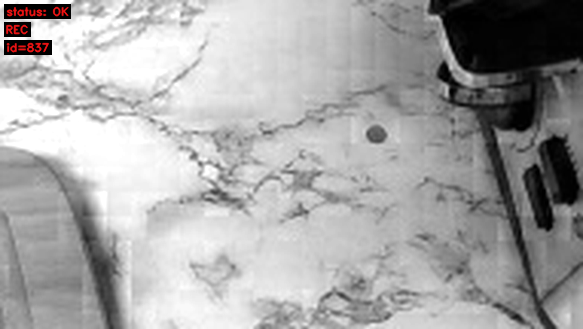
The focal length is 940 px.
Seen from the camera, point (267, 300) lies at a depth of 10.3 in.
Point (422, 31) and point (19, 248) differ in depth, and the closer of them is point (19, 248).
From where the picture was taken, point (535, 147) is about 8.9 in away.
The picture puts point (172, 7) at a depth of 11.8 in.
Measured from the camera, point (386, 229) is 10.7 in away.
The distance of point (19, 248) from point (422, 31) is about 5.5 in.
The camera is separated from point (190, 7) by 11.8 in.
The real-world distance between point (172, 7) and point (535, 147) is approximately 5.1 in.
